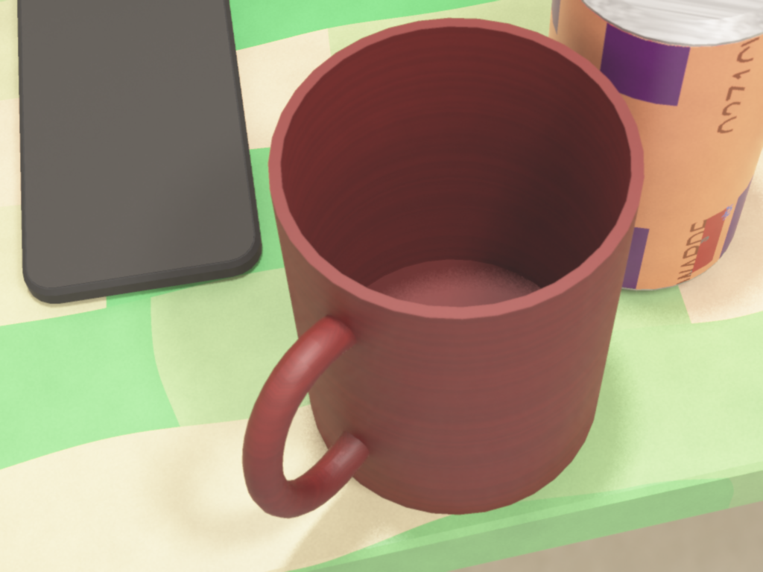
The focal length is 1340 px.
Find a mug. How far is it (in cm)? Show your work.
Location: (446, 220)
Edge pixels: (425, 512), (469, 18)
Size in pixels = √((469 − 425)² + (512 − 18)²) = 496 px
True size ≈ 14.2 cm
Distance = focal length × true size ÷ size in pixels = 1340 × 14.2 ÷ 496 = 38.4 cm
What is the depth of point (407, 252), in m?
0.424
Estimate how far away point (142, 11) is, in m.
0.489
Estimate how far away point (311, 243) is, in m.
0.374
